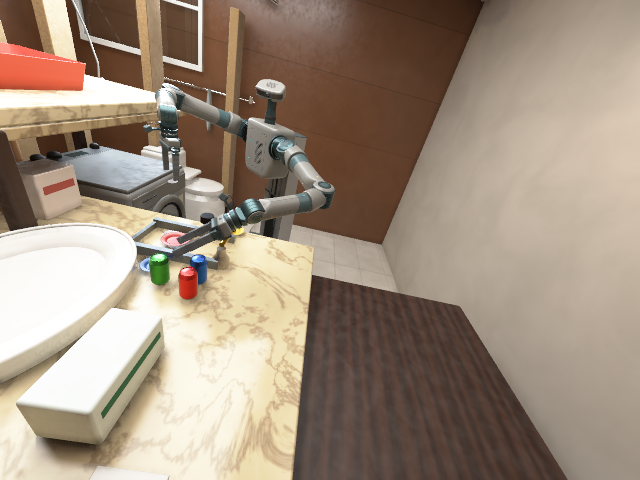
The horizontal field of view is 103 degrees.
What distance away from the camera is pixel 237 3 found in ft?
7.774

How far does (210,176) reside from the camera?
318.9cm

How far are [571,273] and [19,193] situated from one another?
2.147m

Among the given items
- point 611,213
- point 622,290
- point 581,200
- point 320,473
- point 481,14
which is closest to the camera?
point 320,473

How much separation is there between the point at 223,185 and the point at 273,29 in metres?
1.636

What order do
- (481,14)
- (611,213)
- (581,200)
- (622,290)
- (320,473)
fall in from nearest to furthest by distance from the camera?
(320,473) < (622,290) < (611,213) < (581,200) < (481,14)

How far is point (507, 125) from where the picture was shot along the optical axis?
167.7cm

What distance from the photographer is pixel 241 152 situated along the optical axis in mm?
3033

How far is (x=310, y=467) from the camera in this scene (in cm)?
62.7

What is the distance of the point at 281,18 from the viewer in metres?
2.413

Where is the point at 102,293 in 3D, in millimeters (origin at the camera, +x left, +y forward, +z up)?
(657, 768, -162)

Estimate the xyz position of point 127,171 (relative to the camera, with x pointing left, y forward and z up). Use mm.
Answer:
(1267, 1674, 451)

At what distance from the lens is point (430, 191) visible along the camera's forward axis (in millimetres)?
2524

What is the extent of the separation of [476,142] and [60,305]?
250.2 centimetres

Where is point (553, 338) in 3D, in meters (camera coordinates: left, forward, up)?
(-1.022, 1.112, -0.431)

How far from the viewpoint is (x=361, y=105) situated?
9.024 ft

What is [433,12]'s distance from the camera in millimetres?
2358

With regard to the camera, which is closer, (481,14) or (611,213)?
(611,213)

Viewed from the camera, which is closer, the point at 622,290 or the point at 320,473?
the point at 320,473

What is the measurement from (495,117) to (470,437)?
6.457 feet

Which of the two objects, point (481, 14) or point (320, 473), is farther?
point (481, 14)

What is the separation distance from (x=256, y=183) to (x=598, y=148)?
9.624 ft

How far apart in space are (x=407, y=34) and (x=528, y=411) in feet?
9.972
